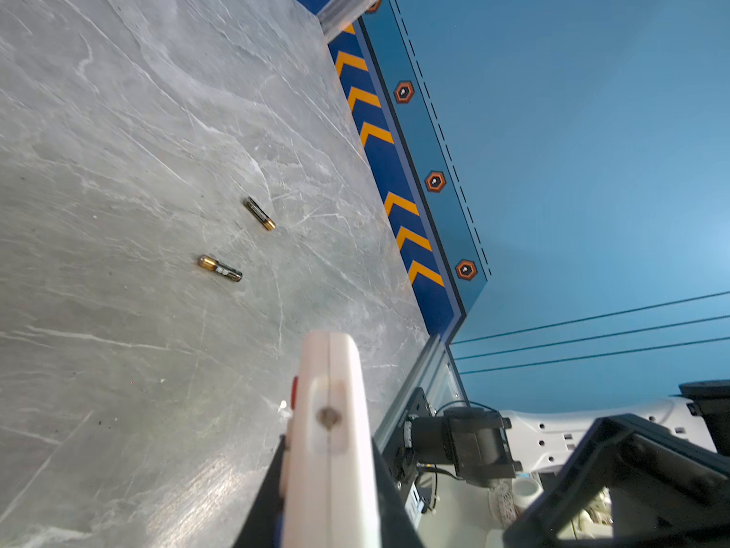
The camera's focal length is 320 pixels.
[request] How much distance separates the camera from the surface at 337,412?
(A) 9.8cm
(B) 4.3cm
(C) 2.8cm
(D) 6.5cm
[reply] D
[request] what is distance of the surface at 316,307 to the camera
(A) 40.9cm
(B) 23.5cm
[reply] A
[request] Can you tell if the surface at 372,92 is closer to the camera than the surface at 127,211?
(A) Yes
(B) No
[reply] B
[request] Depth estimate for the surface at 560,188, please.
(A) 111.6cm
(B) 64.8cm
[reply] B
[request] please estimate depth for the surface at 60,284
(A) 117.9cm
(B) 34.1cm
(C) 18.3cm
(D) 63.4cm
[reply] C
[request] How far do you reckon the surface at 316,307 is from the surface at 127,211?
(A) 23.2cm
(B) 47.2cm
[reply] A
